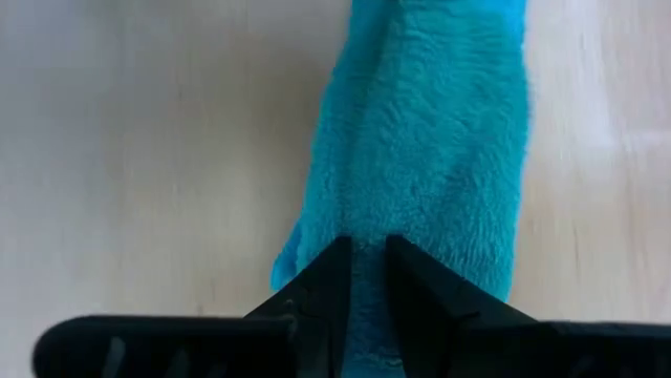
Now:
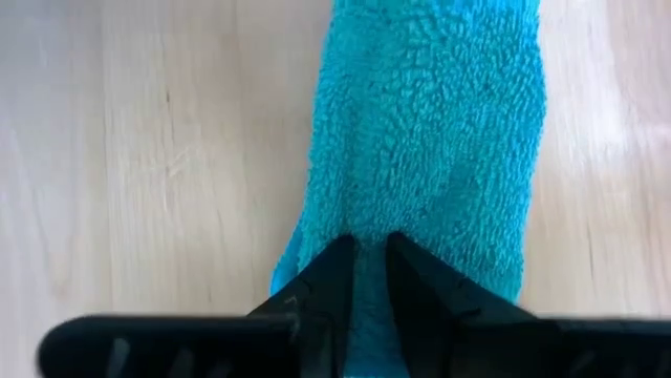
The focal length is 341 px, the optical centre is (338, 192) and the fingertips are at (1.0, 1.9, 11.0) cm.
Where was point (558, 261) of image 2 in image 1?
[545, 255]
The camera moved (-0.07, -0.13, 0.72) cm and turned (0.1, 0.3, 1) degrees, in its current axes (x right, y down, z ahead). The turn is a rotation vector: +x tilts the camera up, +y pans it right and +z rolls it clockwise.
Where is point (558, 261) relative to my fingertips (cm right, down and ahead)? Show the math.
In image 1: (545, 255)
Lens distortion: small
Corrected for the turn = (545, 255) rotated by (-0.1, -0.3, -1) degrees = (544, 252)
Disparity in x = 544 - 558 = -14 px
Pixels from centre = 544 - 338 = 206 px
Depth = (focal length · move right - pixels from centre · move ahead) / disparity = (341 · (-0.07) - 206 · 0.72) / (-14) = (-23.87 - 148.32) / (-14) = -172.19 / (-14) = 12.3 cm
Right of the camera = (x - centre x) · depth / focal length = (558 - 338) · 12.3 / 341 = 7.9 cm
Down from the camera = (y - centre y) · depth / focal length = (261 - 192) · 12.3 / 341 = 2.5 cm
Offset = (right, down, depth) - fingertips = (7.9, 2.5, 12.3) - (1.0, 1.9, 11.0) = (6.9, 0.6, 1.3) cm
Between the fingers? no
